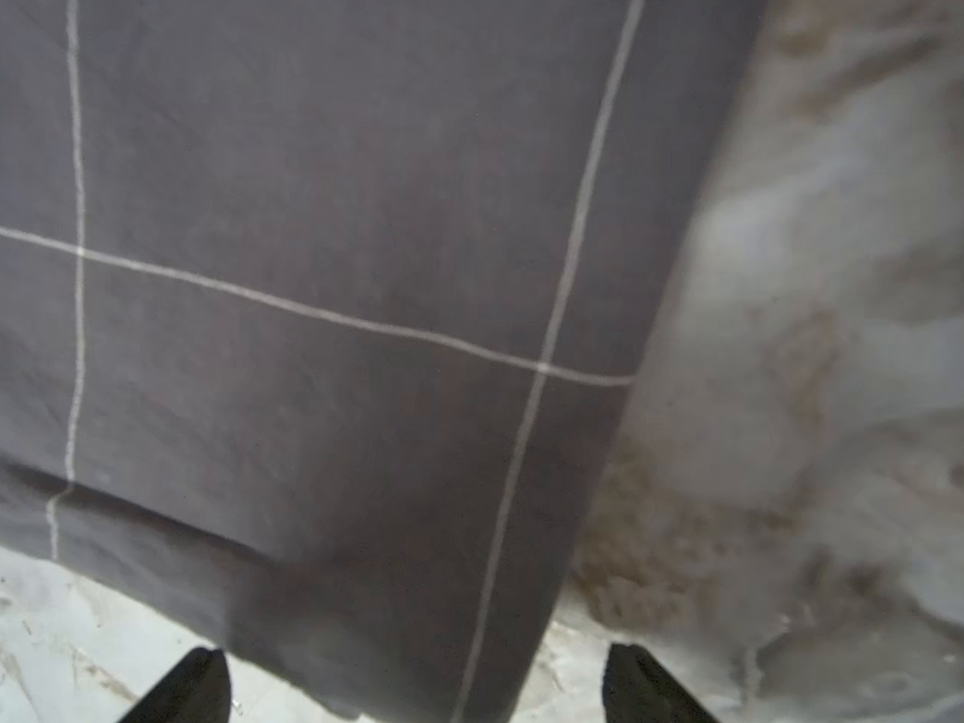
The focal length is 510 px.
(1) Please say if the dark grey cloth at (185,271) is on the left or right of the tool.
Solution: left
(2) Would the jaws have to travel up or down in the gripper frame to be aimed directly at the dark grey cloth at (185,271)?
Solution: up
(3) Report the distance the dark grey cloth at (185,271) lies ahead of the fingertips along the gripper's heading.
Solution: 2.4 cm
